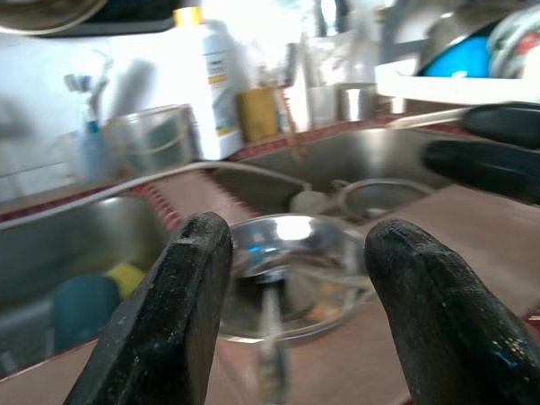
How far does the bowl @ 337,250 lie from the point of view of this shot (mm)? I'd say 277 millimetres.
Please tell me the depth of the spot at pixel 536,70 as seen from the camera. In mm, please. About 492 millimetres.
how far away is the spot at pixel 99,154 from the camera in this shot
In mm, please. Around 525 millimetres.
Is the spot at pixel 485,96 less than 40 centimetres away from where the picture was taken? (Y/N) N.
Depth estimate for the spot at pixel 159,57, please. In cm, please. The spot at pixel 159,57 sits about 58.4 centimetres away.
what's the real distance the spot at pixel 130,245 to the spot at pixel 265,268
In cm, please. Looks like 34.4 centimetres.
